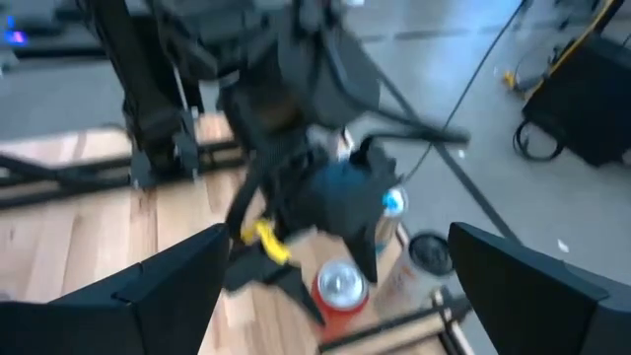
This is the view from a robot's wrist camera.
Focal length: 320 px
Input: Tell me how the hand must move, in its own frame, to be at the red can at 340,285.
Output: 0.8 in to the right, then 6.9 in down, then 7.4 in forward.
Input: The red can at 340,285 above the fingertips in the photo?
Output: No.
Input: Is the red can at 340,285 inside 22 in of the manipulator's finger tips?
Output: Yes.
